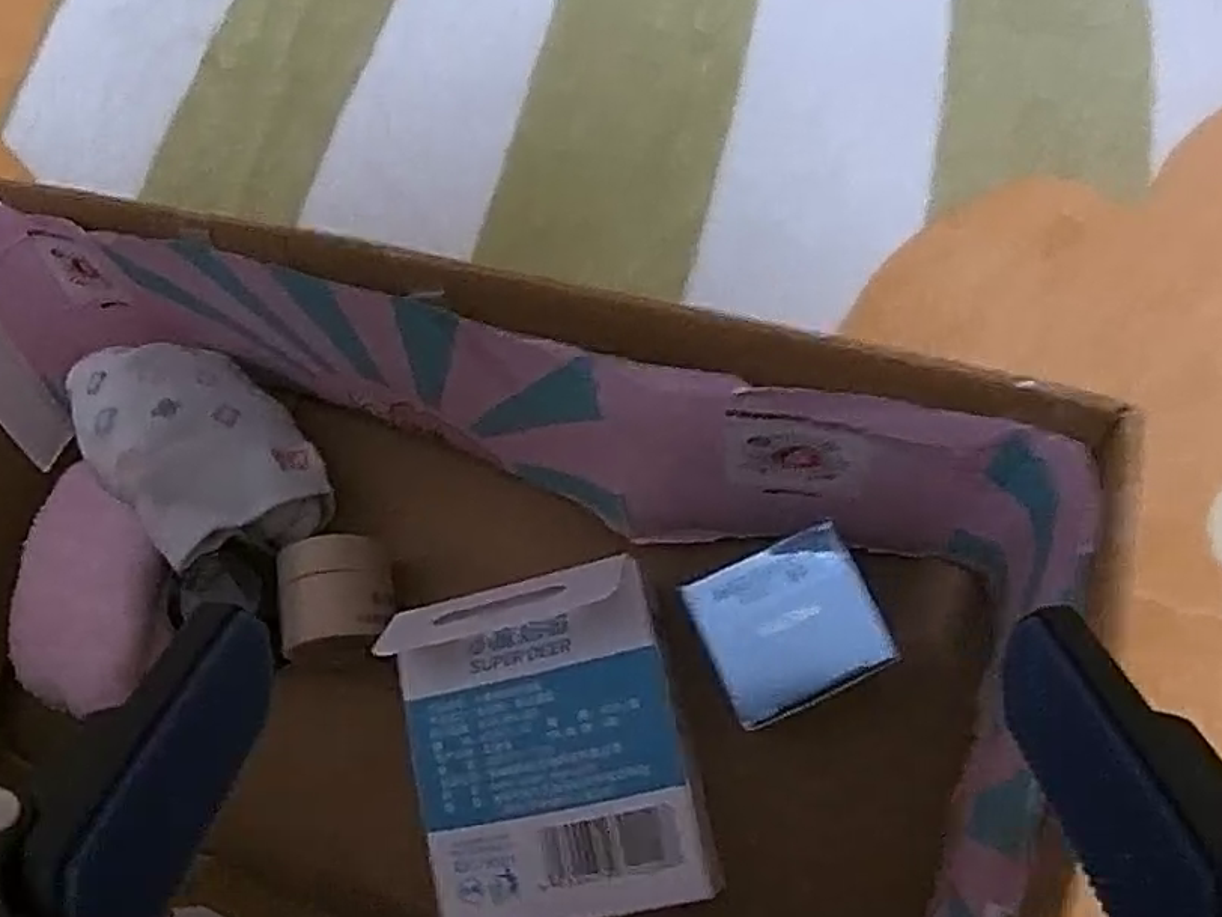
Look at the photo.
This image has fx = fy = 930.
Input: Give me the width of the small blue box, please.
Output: 3.8 centimetres.
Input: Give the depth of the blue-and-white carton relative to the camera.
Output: 19.1 centimetres.
